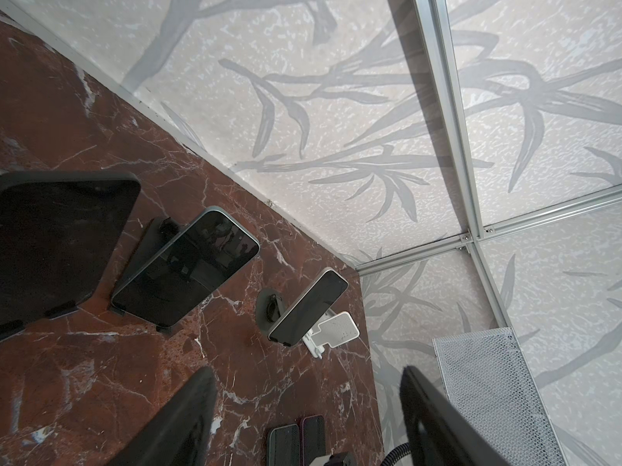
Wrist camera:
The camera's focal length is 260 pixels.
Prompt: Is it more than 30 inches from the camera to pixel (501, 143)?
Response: No.

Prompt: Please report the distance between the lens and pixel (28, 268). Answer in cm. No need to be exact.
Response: ~17 centimeters.

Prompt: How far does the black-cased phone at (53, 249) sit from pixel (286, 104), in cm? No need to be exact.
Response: ~36 centimeters.

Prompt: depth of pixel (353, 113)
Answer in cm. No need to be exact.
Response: ~46 centimeters.

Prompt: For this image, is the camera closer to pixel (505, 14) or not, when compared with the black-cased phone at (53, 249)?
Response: No.

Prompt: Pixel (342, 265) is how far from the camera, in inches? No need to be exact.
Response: ~33 inches.

